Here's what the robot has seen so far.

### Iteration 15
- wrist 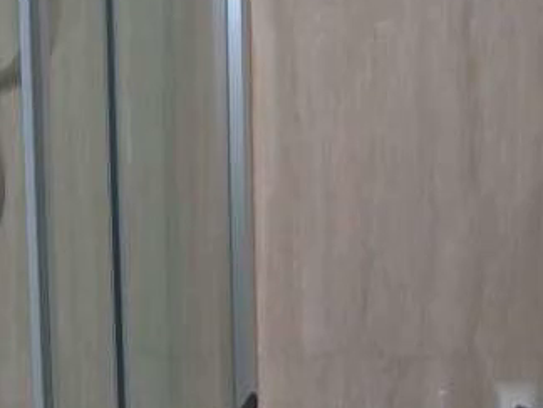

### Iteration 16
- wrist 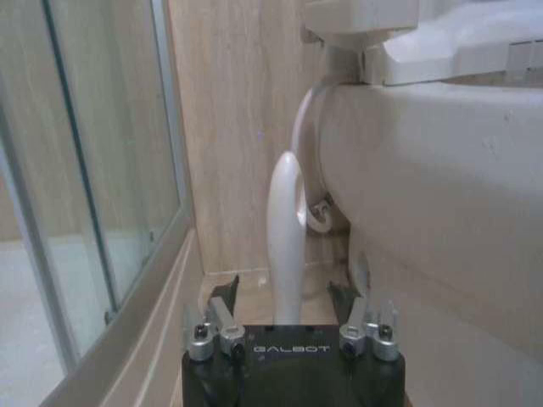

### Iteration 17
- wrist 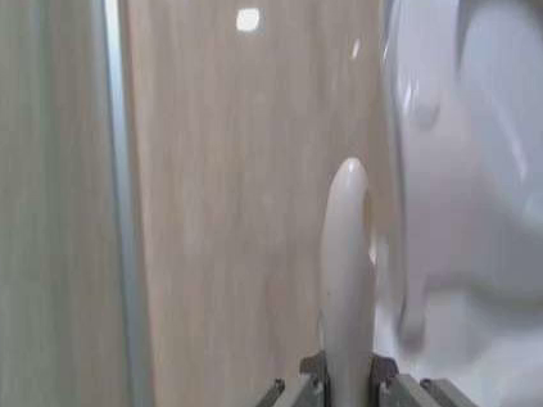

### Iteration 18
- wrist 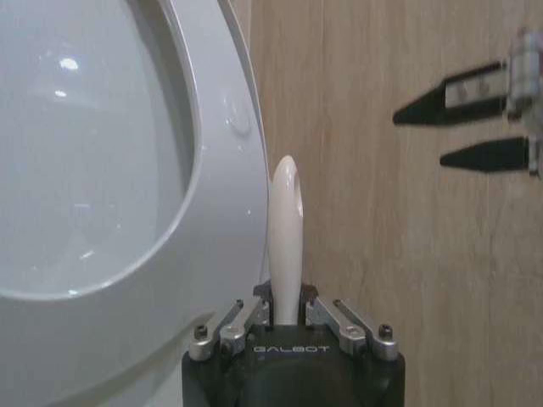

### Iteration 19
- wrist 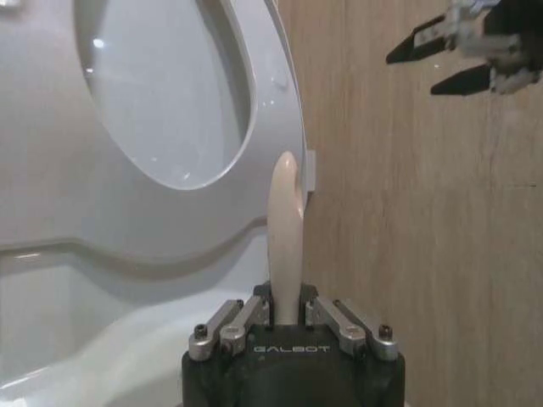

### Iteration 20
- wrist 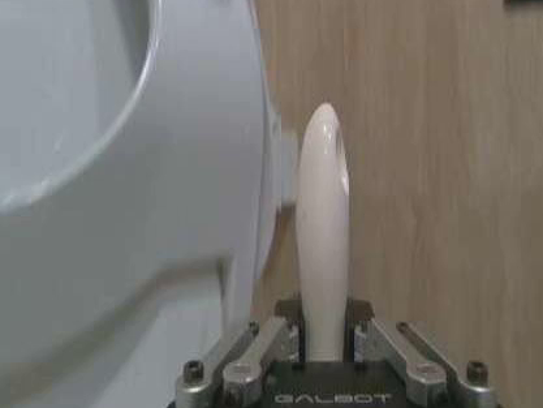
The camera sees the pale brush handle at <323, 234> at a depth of 17 centimetres.
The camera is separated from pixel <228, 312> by 33 centimetres.
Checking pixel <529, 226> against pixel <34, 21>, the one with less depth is pixel <34, 21>.
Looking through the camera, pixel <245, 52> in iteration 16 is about 65 centimetres away.
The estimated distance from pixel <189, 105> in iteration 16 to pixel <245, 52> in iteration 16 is 16 centimetres.
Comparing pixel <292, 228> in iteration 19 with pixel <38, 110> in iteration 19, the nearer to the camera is pixel <292, 228> in iteration 19.
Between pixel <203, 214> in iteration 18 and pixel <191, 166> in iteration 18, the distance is 6 centimetres.
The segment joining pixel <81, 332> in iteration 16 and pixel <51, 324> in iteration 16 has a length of 4 centimetres.
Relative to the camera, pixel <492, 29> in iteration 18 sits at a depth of 42 centimetres.
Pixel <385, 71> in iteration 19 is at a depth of 63 centimetres.
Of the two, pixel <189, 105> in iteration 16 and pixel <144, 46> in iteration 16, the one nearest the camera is pixel <144, 46> in iteration 16.
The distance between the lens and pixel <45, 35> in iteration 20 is 29 centimetres.
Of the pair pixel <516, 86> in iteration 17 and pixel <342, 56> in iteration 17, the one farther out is pixel <342, 56> in iteration 17.
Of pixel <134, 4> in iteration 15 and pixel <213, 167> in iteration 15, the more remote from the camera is pixel <213, 167> in iteration 15.
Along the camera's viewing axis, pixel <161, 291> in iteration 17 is 76 centimetres out.
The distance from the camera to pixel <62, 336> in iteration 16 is 32 centimetres.
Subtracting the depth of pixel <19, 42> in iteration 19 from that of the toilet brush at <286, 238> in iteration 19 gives -3 centimetres.
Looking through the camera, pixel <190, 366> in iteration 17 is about 74 centimetres away.
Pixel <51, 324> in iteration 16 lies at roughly 31 centimetres from the camera.
